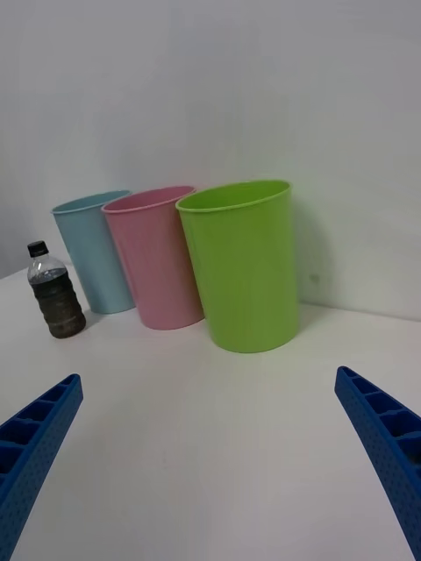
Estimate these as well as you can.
[request] Give me the longest visible dimension of the PET bottle.
[A] 13.2 inches
[B] 7.5 inches
[reply] [B]
[request] Tell me how far into the scene the pink bin at pixel (158, 258) sits, measured from the camera.
[A] 21.5 inches
[B] 52.0 inches
[C] 33.4 inches
[reply] [A]
[request] Can you tell me whether the PET bottle or the bright green bin at pixel (246, 263) is closer to the camera?
[A] the PET bottle
[B] the bright green bin
[reply] [B]
[request] The PET bottle less wide than 5 inches?
[A] No
[B] Yes
[reply] [B]
